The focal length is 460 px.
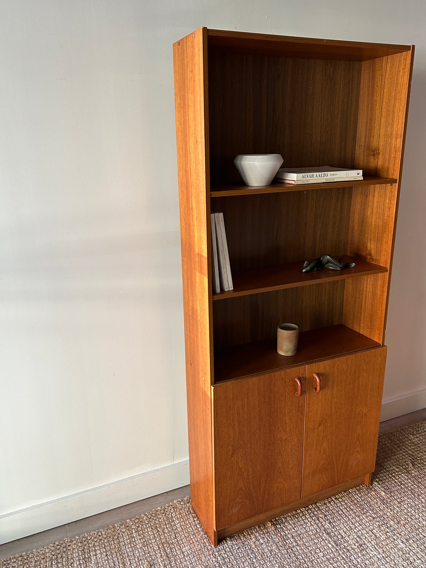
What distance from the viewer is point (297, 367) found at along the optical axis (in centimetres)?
176

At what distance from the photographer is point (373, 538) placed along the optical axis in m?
1.83

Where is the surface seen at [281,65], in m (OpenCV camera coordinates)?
(0.25, -0.80, 1.68)

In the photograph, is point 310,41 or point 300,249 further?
point 300,249

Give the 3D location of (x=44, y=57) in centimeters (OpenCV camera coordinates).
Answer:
(-53, -71, 145)

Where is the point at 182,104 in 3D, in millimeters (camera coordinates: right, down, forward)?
(-100, -600, 1537)

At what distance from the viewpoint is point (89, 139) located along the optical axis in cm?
157

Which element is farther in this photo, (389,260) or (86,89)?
(389,260)

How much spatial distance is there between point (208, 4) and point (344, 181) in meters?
0.78

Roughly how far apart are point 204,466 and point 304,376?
0.53m

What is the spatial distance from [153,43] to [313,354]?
1.29 meters

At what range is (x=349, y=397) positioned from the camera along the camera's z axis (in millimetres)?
1908

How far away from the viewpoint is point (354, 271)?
1784 millimetres

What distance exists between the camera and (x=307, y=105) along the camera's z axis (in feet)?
5.79

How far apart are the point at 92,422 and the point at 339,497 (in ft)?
3.73

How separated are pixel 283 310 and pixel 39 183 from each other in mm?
1072

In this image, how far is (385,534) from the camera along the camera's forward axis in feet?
6.07

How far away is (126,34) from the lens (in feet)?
5.02

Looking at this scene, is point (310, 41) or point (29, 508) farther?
point (29, 508)

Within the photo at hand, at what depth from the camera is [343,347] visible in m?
1.90

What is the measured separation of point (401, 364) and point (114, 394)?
5.19ft
